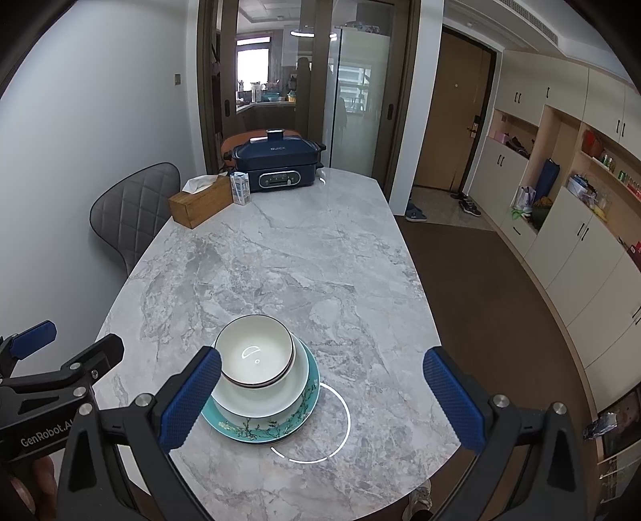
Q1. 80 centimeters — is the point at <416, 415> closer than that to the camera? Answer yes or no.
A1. yes

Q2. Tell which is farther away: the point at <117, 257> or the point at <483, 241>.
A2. the point at <483, 241>

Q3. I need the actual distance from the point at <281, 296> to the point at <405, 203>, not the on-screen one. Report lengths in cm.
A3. about 195.4 centimeters

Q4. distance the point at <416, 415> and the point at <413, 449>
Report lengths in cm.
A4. about 6.4 centimeters

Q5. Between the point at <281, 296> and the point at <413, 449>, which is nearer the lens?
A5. the point at <413, 449>

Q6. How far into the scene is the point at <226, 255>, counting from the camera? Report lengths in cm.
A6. about 61.9 centimeters

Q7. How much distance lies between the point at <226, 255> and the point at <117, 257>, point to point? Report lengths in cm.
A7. about 79.6 centimeters

